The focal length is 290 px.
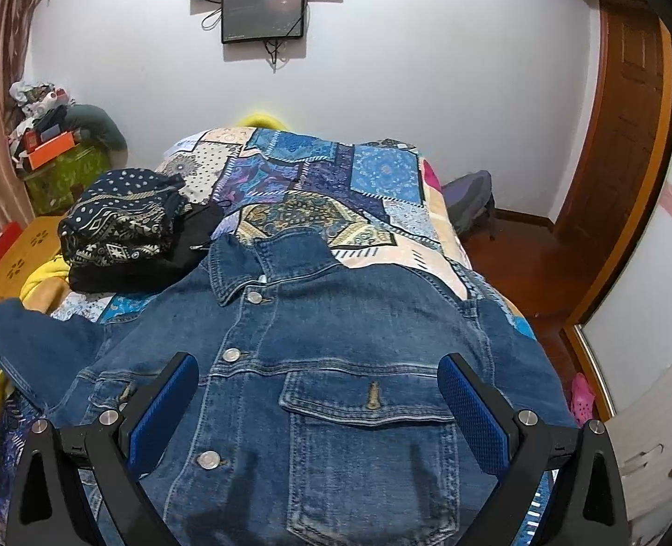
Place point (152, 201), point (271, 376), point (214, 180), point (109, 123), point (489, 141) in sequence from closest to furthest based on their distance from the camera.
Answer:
point (271, 376)
point (152, 201)
point (214, 180)
point (109, 123)
point (489, 141)

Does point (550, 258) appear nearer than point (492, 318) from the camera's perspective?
No

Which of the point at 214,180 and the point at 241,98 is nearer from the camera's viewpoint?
the point at 214,180

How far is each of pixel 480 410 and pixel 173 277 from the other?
1.423ft

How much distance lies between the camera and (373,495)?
0.137 meters

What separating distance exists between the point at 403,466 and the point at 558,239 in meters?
2.262

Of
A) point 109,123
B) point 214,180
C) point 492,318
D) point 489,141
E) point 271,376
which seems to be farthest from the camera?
point 489,141

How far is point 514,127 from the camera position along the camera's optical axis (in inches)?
52.75

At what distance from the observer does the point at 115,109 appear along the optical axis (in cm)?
108.2

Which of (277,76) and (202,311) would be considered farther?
(277,76)

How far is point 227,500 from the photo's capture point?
0.132m

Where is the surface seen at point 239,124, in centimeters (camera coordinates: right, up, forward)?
(-49.7, 78.9, 130.5)

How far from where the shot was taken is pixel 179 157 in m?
0.601

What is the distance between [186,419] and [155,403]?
16.3 cm

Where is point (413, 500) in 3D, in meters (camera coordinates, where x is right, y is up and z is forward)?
(0.053, -0.143, 0.135)

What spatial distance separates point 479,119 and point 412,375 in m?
1.663

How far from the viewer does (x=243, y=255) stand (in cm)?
37.7

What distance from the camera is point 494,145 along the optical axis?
1432mm

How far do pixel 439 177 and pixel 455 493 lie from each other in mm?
1709

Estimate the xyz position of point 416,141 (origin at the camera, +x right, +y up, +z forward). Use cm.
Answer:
(45.8, 72.6, 143.7)

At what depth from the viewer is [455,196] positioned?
1.378 m

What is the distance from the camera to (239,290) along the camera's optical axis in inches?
13.26

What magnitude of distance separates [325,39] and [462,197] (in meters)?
1.050
